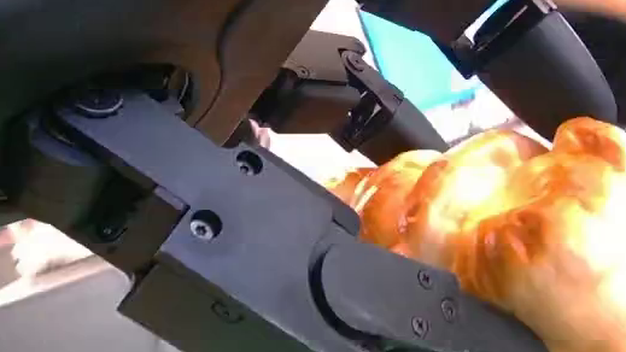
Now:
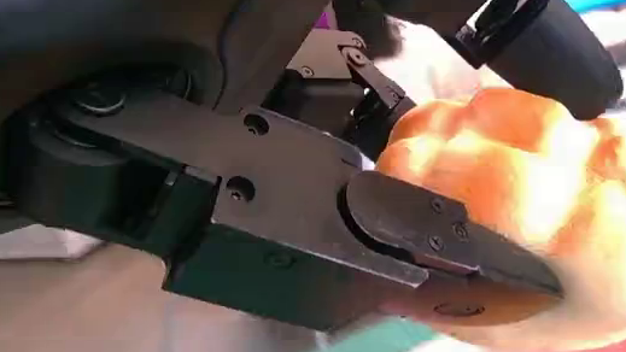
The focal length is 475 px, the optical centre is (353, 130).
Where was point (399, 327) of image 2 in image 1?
out of view
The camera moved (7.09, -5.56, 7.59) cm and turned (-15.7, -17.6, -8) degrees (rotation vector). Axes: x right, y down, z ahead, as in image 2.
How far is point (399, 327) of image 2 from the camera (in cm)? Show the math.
In image 1: out of view, so can't triangulate
Estimated depth ≈ 43.3 cm
